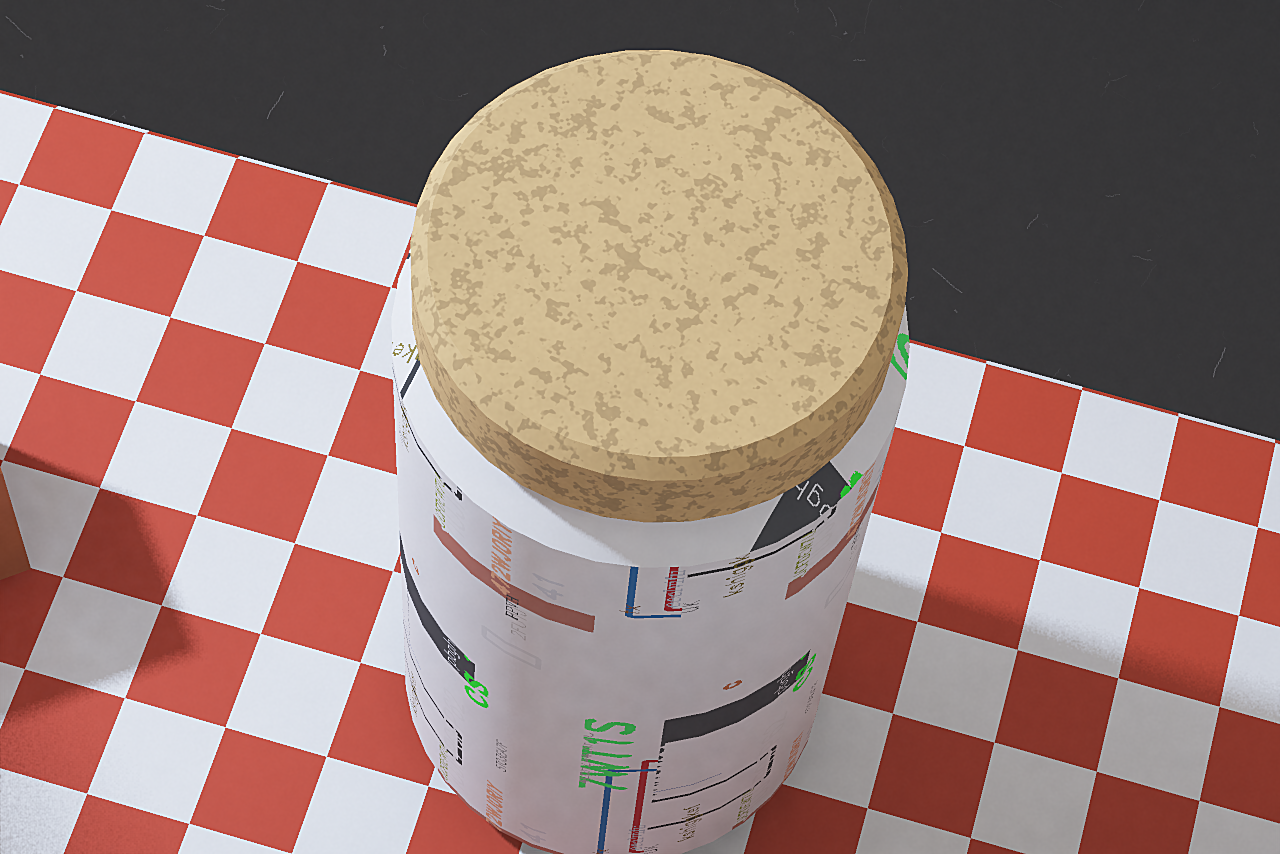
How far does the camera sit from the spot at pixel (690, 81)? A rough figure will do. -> Approximately 370 mm.
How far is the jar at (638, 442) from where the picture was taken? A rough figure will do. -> Approximately 347 mm.
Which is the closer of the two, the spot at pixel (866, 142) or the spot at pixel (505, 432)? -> The spot at pixel (505, 432).
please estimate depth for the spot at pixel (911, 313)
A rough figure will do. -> Approximately 1527 mm.
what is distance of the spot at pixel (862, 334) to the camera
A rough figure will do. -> Approximately 355 mm.
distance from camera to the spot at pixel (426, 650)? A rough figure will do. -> Approximately 425 mm.
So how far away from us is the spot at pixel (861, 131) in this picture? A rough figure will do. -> Approximately 1574 mm.
